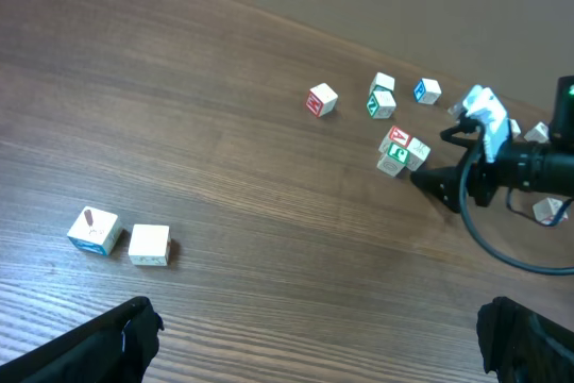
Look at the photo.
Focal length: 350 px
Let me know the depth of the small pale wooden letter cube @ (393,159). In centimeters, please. 45.8
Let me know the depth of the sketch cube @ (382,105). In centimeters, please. 50.5
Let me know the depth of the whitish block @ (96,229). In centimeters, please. 30.1
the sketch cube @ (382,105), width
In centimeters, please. 4.3
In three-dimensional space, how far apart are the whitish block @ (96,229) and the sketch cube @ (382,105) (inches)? 15.1
